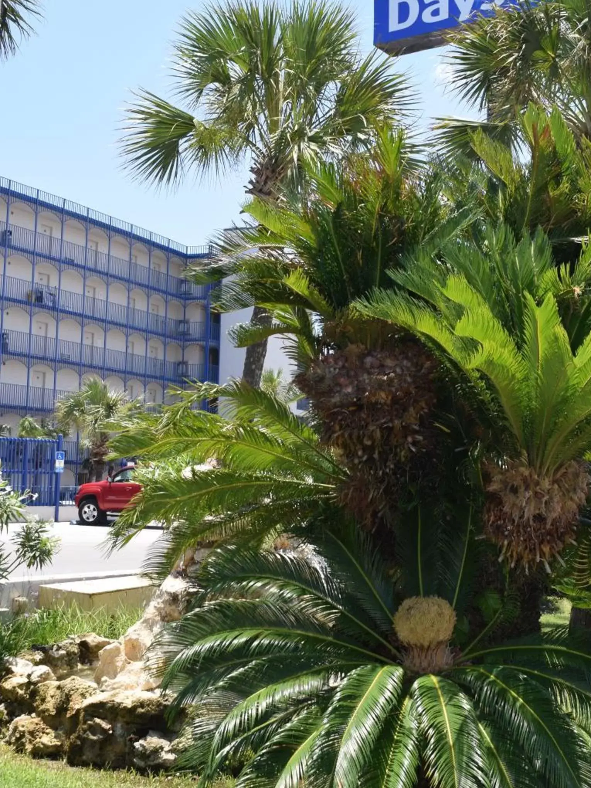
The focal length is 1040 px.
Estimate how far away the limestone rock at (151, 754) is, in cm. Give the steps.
Edge pixels: (131, 754), (176, 754)
Real span ≈ 33.1 cm
Span in the image = 176 − 131 = 45 px
Depth = focal length × real span / span in the image = 1040 × 33.1 / 45 = 765.0 cm
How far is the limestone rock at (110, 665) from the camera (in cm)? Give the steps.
Edge pixels: (116, 641), (107, 679)
Real span ≈ 34.3 cm
Span in the image = √((116 − 107)² + (679 − 641)²) = 39 px
Depth = focal length × real span / span in the image = 1040 × 34.3 / 39 = 914.7 cm
